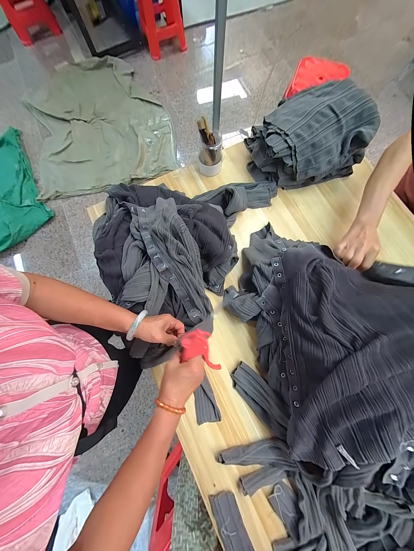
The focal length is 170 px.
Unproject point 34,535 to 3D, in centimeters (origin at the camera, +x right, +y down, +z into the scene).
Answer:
(-16.9, 25.6, 17.1)

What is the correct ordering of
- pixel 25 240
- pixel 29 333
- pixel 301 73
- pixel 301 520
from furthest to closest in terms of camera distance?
pixel 25 240 > pixel 301 73 > pixel 301 520 > pixel 29 333

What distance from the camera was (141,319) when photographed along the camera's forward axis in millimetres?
372

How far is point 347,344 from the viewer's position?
0.348 meters

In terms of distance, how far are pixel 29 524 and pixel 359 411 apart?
488mm

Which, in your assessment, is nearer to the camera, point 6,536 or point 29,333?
point 6,536

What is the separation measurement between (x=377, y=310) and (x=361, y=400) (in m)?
0.175

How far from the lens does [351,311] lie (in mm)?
368

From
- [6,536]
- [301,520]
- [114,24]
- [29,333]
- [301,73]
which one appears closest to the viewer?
[6,536]

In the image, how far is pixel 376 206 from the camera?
49.1cm

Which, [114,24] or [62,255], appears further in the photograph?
[114,24]

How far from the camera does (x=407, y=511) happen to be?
0.339 meters

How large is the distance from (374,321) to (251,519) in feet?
1.838

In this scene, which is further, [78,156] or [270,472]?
[78,156]

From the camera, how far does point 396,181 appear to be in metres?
0.472

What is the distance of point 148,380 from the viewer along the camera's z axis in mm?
1148

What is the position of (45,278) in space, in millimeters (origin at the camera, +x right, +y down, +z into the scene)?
(-306, 6, 329)

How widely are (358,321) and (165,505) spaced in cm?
127.7

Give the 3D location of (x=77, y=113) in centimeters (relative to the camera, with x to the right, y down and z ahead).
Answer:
(-102.7, -129.3, 138.6)

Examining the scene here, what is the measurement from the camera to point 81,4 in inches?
55.94

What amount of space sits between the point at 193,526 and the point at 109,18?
10.528 feet

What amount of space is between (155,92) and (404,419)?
2.496 metres

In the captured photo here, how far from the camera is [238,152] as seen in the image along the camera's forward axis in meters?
0.650
